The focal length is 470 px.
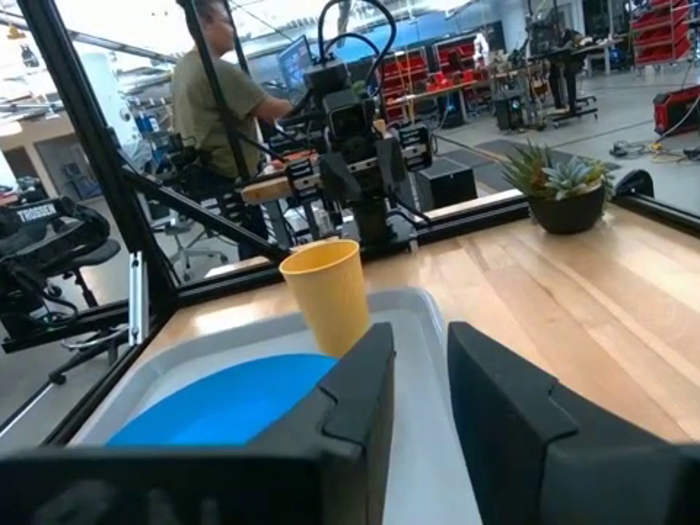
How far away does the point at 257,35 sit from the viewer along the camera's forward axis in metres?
4.362

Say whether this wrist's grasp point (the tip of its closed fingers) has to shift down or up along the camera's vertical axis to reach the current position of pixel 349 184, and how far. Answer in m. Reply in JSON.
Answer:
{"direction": "up", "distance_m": 0.112}

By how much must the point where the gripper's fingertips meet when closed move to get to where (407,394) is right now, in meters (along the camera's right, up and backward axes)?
(0.034, -0.101, -0.320)

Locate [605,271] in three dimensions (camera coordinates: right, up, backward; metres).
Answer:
(0.291, -0.011, -0.518)

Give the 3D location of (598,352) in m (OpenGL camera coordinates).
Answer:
(0.217, -0.078, -0.397)

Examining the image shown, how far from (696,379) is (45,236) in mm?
1115

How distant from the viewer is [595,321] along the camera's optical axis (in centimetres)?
43.7

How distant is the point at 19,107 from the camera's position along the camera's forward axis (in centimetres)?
466.8

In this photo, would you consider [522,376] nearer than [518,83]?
Yes

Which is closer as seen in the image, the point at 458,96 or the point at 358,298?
the point at 358,298

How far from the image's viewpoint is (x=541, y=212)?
65.0 cm

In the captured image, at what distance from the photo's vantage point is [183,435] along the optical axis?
0.453 metres

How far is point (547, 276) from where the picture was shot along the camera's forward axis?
548 millimetres

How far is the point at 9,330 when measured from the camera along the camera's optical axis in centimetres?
82.3

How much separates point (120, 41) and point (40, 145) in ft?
4.174

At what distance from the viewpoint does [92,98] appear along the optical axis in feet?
2.411

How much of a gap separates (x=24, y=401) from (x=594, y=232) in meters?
3.092

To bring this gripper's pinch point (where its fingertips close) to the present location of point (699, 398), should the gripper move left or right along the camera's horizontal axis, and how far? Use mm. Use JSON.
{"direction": "right", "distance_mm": 232}

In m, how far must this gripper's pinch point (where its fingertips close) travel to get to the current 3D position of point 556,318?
0.403

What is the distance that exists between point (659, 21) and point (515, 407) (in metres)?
6.196

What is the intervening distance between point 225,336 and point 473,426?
556 millimetres

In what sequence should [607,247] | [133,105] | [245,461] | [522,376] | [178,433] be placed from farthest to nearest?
[133,105]
[607,247]
[178,433]
[522,376]
[245,461]

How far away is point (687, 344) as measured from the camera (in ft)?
1.217

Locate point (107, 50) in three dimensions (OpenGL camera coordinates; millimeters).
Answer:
(-2277, 1999, -4600)

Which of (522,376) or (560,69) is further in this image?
(560,69)

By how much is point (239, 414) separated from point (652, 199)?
61.8 centimetres

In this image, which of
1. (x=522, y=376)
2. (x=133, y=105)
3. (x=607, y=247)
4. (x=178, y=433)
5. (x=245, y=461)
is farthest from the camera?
(x=133, y=105)
